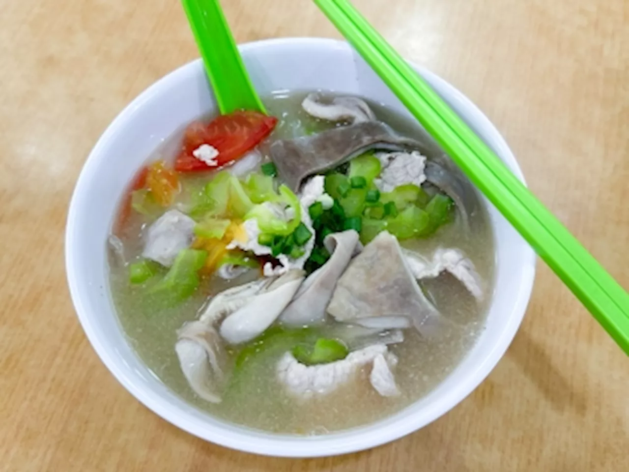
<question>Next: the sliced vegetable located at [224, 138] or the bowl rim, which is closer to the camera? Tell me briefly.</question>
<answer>The bowl rim.</answer>
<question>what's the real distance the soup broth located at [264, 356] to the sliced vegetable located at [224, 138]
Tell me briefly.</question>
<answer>Around 10.6 cm.</answer>
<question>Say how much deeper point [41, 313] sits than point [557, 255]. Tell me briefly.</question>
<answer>By about 8.4 cm.</answer>
